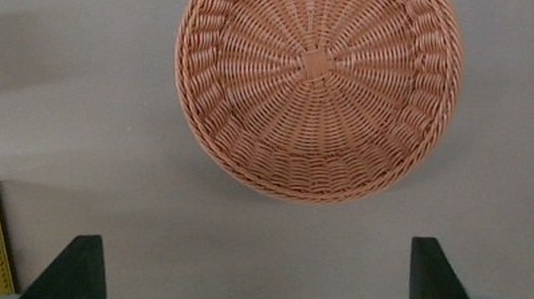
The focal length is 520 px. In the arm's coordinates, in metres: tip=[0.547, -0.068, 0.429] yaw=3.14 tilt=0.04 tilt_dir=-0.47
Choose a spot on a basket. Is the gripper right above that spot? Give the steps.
Basket: pixel (318, 40)
Spot straight below the gripper: (301, 69)
Gap right in the image ~ 0.019 m
Gap up in the image ~ 0.031 m
Image right, in the arm's axes = (cos(yaw), sin(yaw)) = (cos(3.14), sin(3.14)) = (-1.000, 0.002)
Image up, in the arm's axes = (-sin(yaw), cos(yaw)) = (-0.002, -1.000)
Move = gap right * image right + gap up * image up = 0.019 * (-1.000, 0.002) + 0.031 * (-0.002, -1.000) = (-0.019, -0.031) m
Goal = tip + move = (0.547, -0.068) + (-0.019, -0.031) = (0.528, -0.099) m
Distance to move = sqrt((-0.019)**2 + (-0.031)**2) = 0.036 m
Lined up (within 0.02 m)? 0.036 >= 0.02, so no
